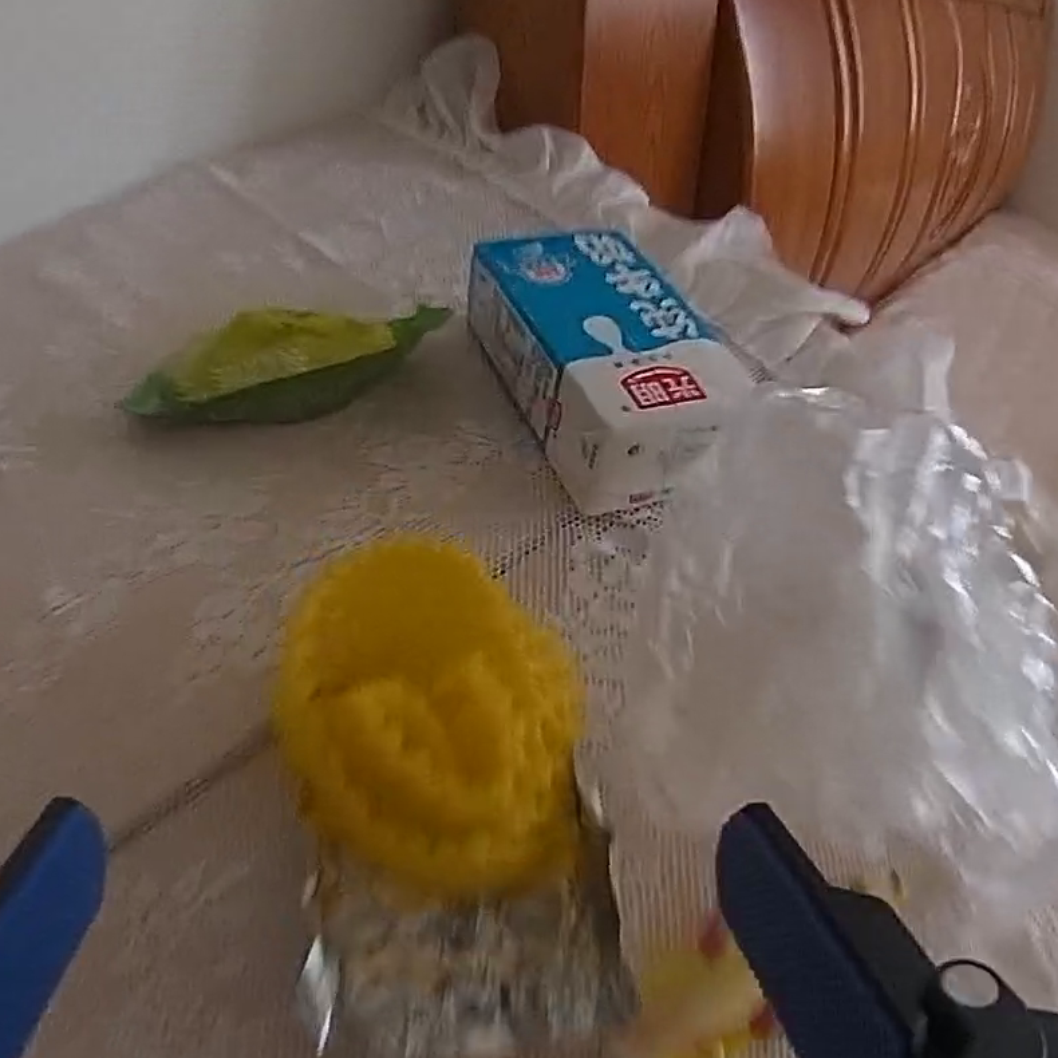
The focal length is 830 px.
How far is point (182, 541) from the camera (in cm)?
25.1
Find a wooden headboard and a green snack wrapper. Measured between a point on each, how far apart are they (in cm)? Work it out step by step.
Wooden headboard: pixel (782, 10), depth ≈ 41.0 cm
Green snack wrapper: pixel (269, 367), depth ≈ 25.9 cm
Gap in the image plane ≈ 44.4 cm
Depth gap = 41.0 − 25.9 = 15.1 cm
Straight-line distance = √(gap in the image plane² + depth gap²) = √(44.4² + 15.1²) = 46.9 cm
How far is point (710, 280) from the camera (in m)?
0.336
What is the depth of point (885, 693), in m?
0.162
